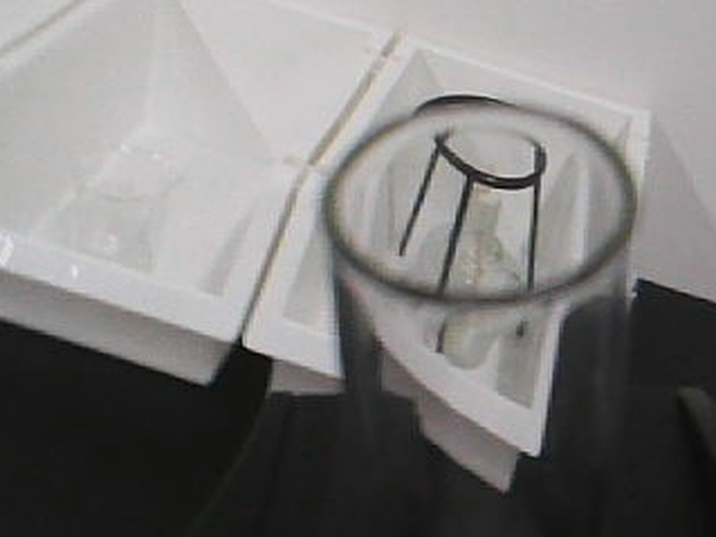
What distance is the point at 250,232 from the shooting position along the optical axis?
50.4 cm

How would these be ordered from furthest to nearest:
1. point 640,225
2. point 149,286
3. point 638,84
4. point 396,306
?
point 640,225 > point 638,84 > point 149,286 > point 396,306

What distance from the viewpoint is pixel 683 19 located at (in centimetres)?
59.7

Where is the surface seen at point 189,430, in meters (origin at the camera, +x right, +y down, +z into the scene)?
(-0.075, 0.072, 0.526)

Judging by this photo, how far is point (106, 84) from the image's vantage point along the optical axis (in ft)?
2.085

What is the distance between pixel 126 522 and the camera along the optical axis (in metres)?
0.482

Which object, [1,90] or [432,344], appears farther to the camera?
[1,90]

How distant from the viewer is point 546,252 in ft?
1.882

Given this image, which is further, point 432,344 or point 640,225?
point 640,225

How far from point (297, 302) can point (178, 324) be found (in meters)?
0.052

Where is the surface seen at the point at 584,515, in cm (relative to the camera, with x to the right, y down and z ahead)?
(1.9, 2.1, 9.5)

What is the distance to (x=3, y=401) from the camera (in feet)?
1.710

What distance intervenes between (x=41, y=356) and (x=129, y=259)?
0.063 m

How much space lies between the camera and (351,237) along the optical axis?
10.1 cm

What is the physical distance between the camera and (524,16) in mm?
622

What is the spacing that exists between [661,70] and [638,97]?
0.83 inches

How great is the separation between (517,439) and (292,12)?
311mm

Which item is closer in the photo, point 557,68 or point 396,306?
point 396,306

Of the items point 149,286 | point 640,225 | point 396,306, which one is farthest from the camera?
point 640,225

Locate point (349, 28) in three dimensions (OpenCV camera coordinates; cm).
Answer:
(-0.6, -14.1, 64.9)

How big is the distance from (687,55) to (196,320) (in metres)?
0.311

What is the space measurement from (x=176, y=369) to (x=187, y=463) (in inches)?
2.09

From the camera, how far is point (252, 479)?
0.338 feet
